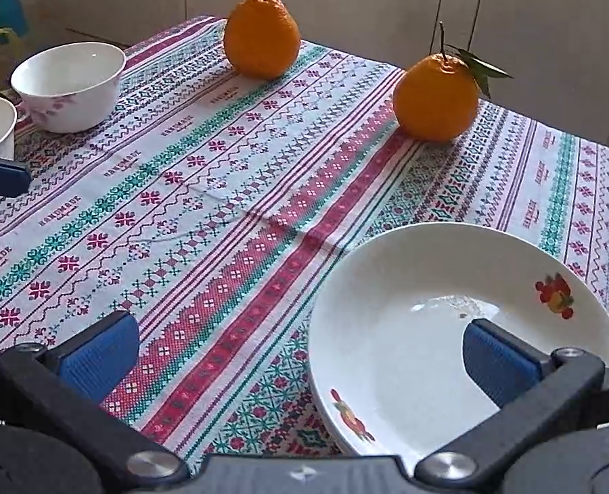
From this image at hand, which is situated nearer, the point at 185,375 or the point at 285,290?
the point at 185,375

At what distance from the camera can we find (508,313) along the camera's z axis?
11.93 inches

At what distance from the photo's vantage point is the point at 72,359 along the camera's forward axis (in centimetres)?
10.3

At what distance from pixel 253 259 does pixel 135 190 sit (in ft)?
0.385

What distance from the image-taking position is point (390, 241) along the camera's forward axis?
0.296 metres

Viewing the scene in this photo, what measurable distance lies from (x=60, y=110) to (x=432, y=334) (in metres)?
0.337

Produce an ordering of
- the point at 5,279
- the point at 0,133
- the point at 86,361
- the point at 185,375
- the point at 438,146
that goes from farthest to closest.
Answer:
1. the point at 438,146
2. the point at 0,133
3. the point at 5,279
4. the point at 185,375
5. the point at 86,361

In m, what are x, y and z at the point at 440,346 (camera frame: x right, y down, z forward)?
(0.081, 0.061, 0.293)

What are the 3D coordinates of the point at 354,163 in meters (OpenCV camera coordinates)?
(0.042, -0.070, 0.421)

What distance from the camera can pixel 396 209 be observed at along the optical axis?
1.263 feet

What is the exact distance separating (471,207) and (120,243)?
271 mm

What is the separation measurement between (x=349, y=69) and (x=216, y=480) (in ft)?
1.793

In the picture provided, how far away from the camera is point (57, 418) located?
0.069 metres

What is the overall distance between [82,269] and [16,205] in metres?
0.099

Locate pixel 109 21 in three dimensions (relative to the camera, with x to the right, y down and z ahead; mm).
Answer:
(-684, -772, 1534)

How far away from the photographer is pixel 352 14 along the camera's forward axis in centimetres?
111.6

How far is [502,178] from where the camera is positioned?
42.7 centimetres

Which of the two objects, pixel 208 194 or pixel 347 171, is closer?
pixel 208 194

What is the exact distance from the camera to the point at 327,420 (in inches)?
8.30

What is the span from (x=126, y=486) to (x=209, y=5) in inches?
57.33

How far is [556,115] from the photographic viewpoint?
101.0 centimetres

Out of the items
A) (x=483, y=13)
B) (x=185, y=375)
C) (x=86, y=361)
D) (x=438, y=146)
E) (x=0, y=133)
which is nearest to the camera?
(x=86, y=361)

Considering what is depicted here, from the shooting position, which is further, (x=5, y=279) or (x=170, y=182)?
(x=170, y=182)
